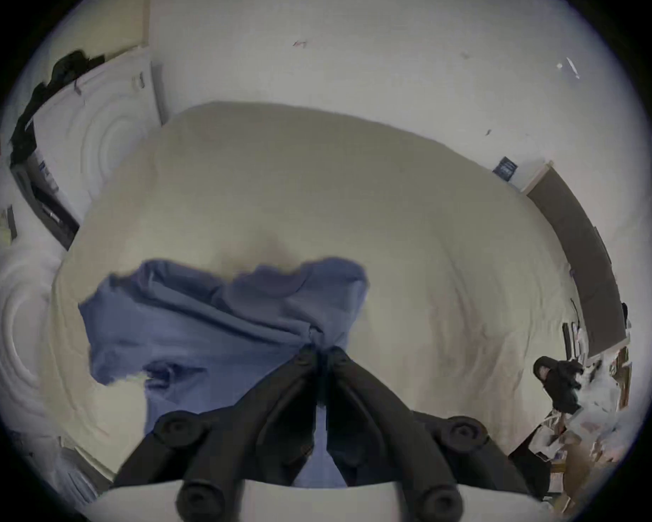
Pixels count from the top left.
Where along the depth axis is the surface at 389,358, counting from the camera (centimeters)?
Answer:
24.1 cm
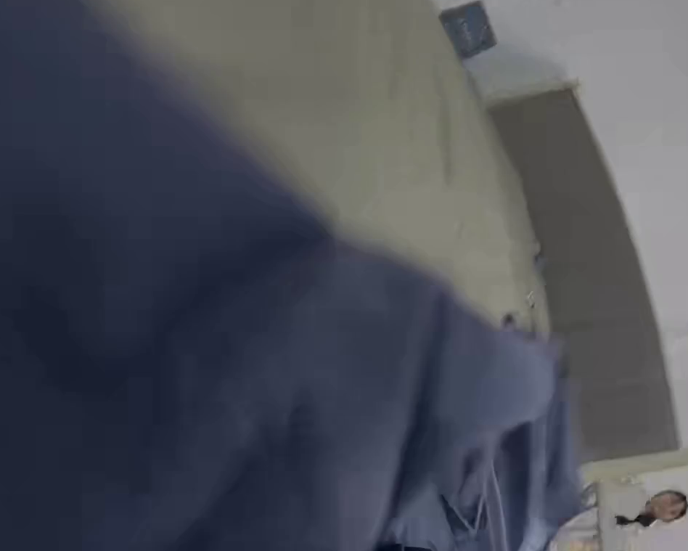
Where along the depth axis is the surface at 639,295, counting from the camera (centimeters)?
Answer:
80.9 cm
